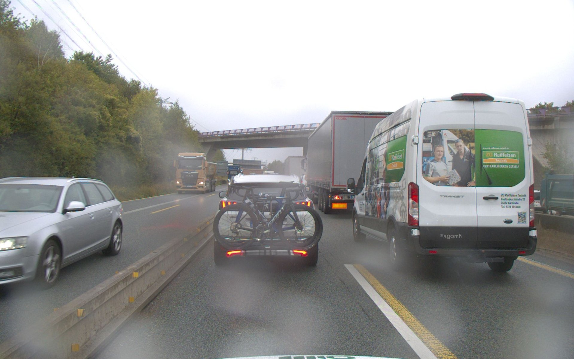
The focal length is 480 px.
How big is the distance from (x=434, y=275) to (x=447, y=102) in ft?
8.05

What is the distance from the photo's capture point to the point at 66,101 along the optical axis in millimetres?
35791

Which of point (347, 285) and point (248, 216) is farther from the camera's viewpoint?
point (248, 216)

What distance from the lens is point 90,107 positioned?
39.6 m

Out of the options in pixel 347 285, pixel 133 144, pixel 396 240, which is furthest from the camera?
pixel 133 144

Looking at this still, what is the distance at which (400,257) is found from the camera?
8007 mm

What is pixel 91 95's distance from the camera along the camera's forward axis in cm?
3905

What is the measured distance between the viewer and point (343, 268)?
8351mm

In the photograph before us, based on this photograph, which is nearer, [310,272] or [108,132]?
[310,272]

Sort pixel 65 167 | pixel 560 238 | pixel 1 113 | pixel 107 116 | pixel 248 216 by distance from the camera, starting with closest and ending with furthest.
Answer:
1. pixel 248 216
2. pixel 560 238
3. pixel 1 113
4. pixel 65 167
5. pixel 107 116

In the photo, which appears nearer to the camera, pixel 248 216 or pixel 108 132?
pixel 248 216

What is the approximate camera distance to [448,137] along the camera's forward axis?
7160 millimetres

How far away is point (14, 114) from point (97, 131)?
1067 cm

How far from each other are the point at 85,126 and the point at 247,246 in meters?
32.6

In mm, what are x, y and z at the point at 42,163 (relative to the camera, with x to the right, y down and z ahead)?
(-13963, -709, 27004)

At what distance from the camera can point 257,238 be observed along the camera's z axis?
7090mm

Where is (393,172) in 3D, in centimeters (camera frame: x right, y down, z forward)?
(179, -6, 844)

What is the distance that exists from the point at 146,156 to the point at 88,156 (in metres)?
15.7

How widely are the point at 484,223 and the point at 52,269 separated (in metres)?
6.68

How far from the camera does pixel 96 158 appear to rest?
112 feet

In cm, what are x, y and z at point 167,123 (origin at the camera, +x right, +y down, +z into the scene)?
(-1766, -721, 6849)

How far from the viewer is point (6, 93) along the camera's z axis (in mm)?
24412

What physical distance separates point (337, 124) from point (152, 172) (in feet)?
114
